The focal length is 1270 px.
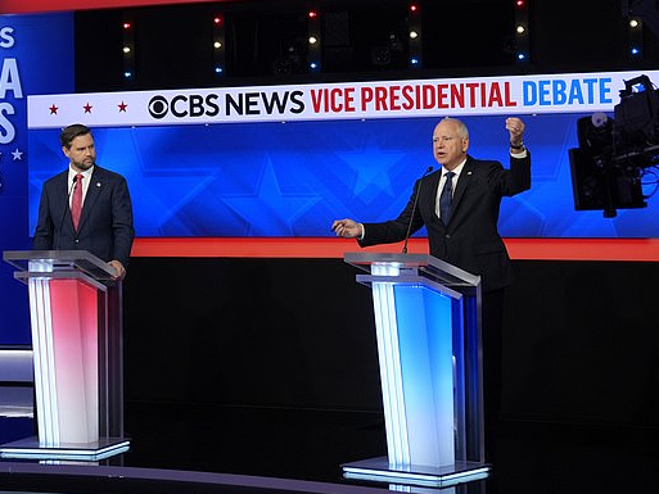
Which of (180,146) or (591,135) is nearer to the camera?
(591,135)

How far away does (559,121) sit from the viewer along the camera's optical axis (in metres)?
6.59

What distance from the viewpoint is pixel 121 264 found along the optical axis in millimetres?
5469

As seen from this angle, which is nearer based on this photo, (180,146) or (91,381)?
(91,381)

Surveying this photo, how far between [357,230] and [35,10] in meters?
3.36

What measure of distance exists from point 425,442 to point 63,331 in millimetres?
1565

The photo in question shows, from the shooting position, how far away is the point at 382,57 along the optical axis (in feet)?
22.8

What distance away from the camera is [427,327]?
4681mm

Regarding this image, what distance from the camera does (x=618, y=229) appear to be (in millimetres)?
6425

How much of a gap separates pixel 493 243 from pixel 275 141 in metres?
2.18

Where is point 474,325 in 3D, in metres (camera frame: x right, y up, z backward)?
(0.55, -0.30, -4.80)

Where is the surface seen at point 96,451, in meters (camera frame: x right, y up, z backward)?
(-0.96, -0.84, -5.26)

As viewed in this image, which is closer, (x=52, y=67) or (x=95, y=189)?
(x=95, y=189)

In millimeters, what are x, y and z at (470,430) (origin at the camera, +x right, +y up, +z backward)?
(542, -705, -4875)

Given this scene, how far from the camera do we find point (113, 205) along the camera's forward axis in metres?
5.66

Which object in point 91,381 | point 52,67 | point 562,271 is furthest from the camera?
point 52,67

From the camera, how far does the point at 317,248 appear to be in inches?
274

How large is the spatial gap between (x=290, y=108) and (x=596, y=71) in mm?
1657

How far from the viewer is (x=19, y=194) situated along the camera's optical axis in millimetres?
7845

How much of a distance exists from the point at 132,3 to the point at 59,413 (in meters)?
2.91

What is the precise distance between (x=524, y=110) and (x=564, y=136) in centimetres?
25

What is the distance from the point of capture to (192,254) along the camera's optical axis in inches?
283

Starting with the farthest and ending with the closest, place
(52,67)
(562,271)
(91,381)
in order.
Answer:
(52,67) > (562,271) > (91,381)
